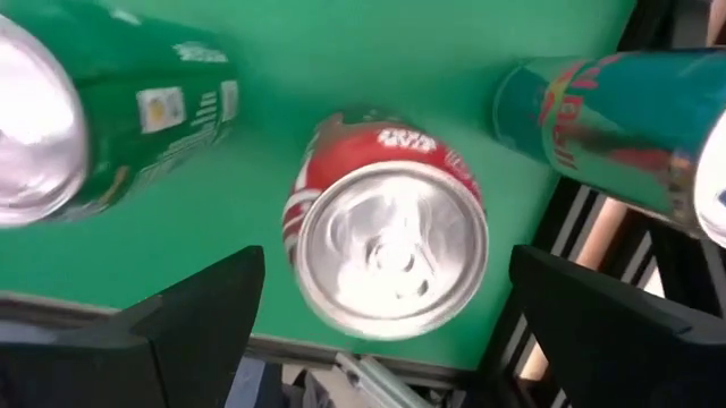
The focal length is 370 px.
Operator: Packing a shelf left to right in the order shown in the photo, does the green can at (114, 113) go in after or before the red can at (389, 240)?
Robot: before
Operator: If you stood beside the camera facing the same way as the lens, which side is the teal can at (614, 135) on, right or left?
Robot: right
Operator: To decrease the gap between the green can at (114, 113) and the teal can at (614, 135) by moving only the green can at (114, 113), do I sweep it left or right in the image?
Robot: right
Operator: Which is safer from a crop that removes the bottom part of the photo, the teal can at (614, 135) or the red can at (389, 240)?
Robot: the teal can
